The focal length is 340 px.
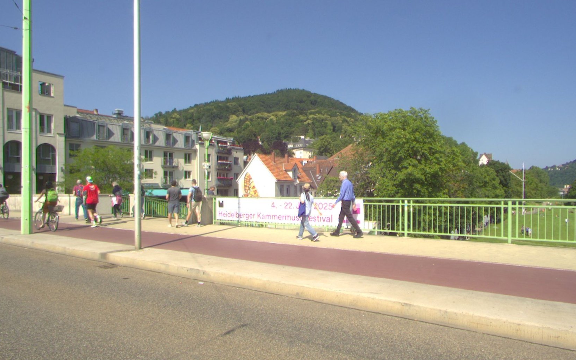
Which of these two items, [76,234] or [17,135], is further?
[17,135]

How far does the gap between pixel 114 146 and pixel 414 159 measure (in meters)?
33.2

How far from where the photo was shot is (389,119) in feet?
120

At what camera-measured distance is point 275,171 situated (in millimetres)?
52005

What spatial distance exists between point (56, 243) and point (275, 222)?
20.5ft

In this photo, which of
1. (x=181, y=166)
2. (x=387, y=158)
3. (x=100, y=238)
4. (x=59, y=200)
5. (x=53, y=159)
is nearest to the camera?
(x=100, y=238)

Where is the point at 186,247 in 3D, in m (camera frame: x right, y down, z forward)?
(-2.39, 1.55, 8.17)

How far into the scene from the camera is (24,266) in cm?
734

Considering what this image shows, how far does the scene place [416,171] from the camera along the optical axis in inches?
1088

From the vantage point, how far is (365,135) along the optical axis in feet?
123

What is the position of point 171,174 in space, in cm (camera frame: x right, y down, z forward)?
(-1792, -85, 5352)

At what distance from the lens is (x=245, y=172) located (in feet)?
175

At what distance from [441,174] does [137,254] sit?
1032 inches

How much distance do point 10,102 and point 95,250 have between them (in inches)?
1586

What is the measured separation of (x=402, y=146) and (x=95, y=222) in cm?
2295

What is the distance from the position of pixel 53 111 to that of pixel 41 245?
128 feet

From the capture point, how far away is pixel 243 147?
64.5 meters

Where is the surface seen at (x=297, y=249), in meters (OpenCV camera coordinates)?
(0.24, 1.52, 7.79)

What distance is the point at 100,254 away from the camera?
7.93 metres

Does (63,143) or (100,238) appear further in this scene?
(63,143)

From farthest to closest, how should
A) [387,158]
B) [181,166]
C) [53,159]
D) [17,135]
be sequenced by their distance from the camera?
[181,166], [53,159], [17,135], [387,158]

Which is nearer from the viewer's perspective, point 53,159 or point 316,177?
point 53,159

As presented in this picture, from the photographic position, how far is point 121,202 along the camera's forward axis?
16.4 meters
